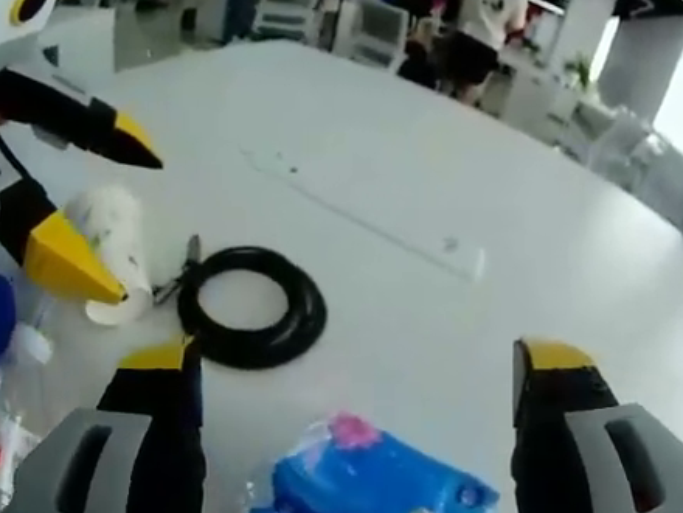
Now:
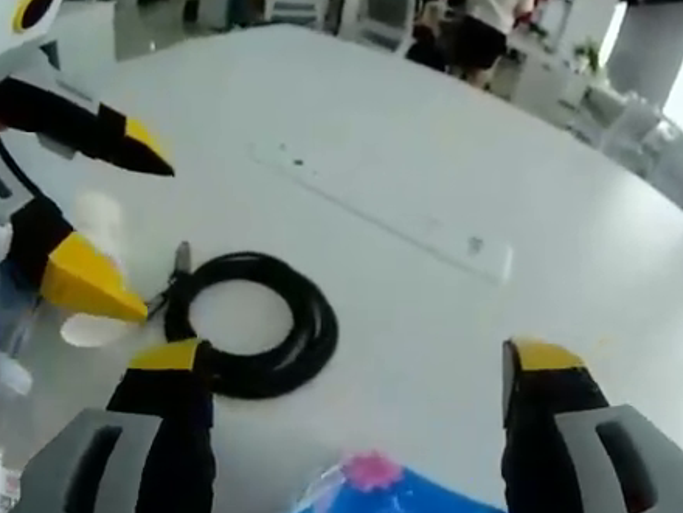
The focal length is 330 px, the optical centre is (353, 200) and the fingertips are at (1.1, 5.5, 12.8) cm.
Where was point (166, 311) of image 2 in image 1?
[179, 294]
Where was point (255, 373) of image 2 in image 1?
[254, 347]
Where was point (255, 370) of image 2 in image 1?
[254, 344]
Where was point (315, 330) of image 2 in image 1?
[306, 313]
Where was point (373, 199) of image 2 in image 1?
[361, 205]
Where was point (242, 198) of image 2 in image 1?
[244, 200]
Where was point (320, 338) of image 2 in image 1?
[310, 320]
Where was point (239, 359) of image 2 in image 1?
[241, 334]
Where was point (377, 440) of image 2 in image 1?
[360, 407]
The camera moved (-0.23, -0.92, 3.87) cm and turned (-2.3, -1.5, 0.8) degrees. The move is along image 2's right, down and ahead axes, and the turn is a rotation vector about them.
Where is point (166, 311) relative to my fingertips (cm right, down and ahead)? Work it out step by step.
In image 1: (179, 294)
Lens distortion: too large to triangulate
Depth by eye ≈ 17.9 cm
Right of the camera ≈ -12.0 cm
Down from the camera ≈ 7.2 cm
Offset = (right, down, depth) - fingertips = (-12.0, 7.2, 17.9) - (1.1, 5.5, 12.8) = (-13.1, 1.7, 5.1) cm
If I closed now, would that point be between the fingertips? no
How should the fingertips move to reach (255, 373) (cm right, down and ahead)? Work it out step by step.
In image 1: (254, 347)
Lens distortion: too large to triangulate
Depth by eye ≈ 16.6 cm
Right of the camera ≈ -5.7 cm
Down from the camera ≈ 10.0 cm
Offset = (right, down, depth) - fingertips = (-5.7, 10.0, 16.6) - (1.1, 5.5, 12.8) = (-6.8, 4.5, 3.8) cm
If I closed now, would that point be between the fingertips? no
